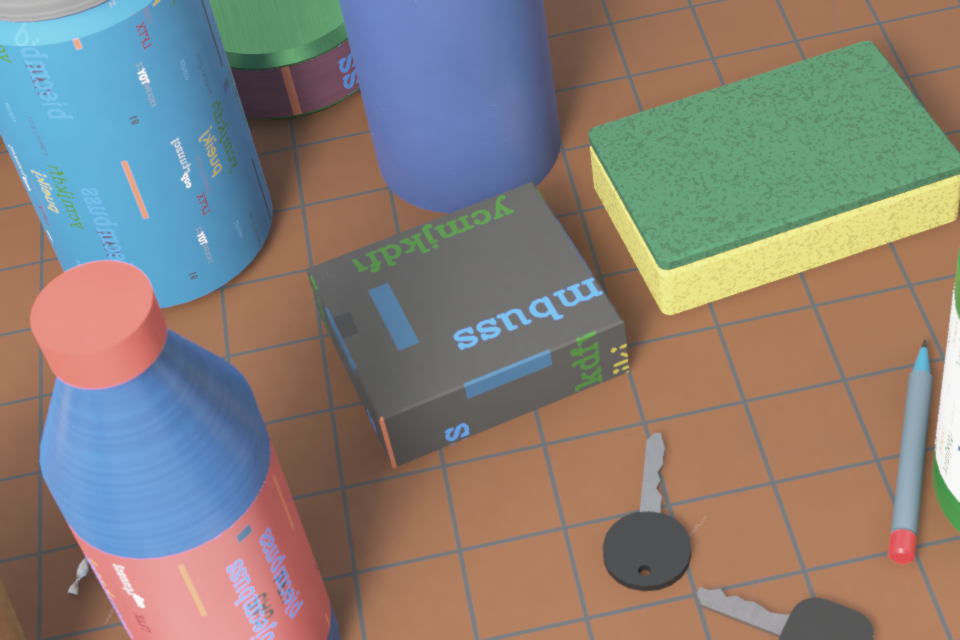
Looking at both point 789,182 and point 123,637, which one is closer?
point 123,637

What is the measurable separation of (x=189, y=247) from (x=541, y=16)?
151 mm

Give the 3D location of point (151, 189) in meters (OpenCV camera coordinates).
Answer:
(-0.112, -0.045, 0.583)

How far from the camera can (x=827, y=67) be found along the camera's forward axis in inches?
24.75

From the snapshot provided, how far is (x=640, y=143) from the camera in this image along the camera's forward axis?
0.61 metres

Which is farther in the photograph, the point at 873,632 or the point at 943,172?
the point at 943,172

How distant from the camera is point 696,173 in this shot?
60.1cm

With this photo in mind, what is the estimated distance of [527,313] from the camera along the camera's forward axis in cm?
57.2

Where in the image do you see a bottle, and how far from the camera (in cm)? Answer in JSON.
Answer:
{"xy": [169, 471], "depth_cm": 42.4}

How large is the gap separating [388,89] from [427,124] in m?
0.02

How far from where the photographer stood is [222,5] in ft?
2.27

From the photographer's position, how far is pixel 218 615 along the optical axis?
0.46 metres

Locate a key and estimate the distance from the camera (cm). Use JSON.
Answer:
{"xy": [648, 535], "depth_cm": 53.7}

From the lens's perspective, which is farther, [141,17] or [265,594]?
[141,17]

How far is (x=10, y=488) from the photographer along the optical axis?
1.925ft

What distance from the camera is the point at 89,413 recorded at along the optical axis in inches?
16.43

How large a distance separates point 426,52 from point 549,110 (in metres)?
0.07

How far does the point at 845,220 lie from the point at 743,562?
0.13 m

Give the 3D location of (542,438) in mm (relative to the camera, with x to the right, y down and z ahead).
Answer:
(21, 40, 571)
